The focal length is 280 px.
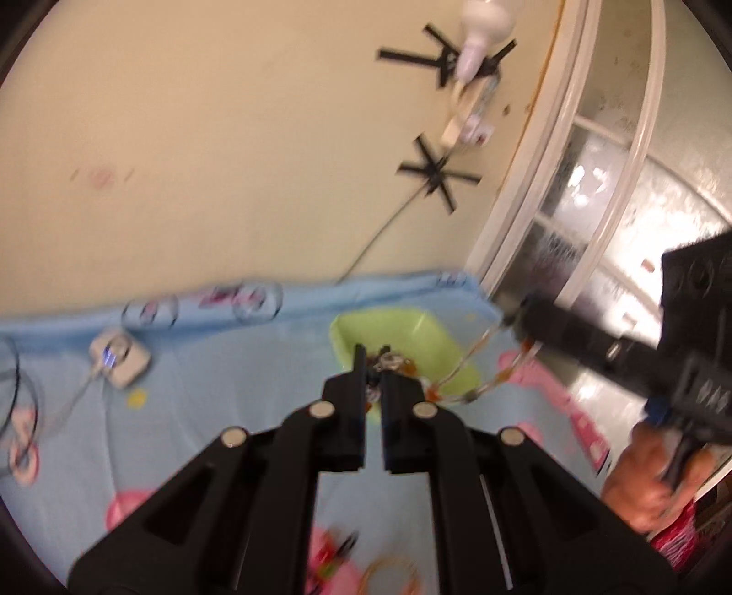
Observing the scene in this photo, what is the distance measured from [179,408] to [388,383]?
0.280 m

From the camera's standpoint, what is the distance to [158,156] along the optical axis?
0.218 metres

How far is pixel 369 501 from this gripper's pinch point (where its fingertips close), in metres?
0.206

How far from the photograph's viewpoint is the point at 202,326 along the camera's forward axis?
32.9 centimetres

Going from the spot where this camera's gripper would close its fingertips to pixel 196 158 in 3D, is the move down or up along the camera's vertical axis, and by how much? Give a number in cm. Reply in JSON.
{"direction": "up", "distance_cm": 18.4}

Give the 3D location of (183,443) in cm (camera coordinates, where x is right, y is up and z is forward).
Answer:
(-19.0, -15.6, 21.3)

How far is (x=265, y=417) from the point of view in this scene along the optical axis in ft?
0.909

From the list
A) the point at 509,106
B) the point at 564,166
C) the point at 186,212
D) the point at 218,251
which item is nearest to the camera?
the point at 186,212

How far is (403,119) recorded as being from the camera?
0.365 m

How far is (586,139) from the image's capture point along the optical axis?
0.440 meters

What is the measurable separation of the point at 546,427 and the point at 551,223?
0.469 m

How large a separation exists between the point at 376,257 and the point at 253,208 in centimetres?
25.0

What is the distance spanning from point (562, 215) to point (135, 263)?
823mm

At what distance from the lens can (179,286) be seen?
323 millimetres

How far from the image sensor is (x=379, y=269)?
21.20 inches

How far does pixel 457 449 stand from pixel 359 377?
4.3 centimetres

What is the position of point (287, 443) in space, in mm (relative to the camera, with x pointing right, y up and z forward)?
(-20, -38, 61)

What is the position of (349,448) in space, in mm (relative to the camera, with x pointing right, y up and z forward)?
(-5, -41, 66)

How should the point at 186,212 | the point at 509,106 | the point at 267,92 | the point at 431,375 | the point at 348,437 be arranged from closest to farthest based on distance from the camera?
the point at 348,437 < the point at 267,92 < the point at 186,212 < the point at 431,375 < the point at 509,106

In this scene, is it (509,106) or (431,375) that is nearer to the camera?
(431,375)

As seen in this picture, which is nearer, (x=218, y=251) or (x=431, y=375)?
(x=218, y=251)

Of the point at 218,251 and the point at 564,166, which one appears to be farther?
the point at 564,166

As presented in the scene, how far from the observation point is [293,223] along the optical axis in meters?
0.378

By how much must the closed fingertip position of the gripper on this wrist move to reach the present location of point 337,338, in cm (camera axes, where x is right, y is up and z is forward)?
(-3.8, -2.3, 21.8)

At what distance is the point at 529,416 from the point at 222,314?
495 mm

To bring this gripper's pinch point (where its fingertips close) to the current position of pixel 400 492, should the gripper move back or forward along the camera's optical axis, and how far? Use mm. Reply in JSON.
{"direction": "forward", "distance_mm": 116}

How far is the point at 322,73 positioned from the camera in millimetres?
263
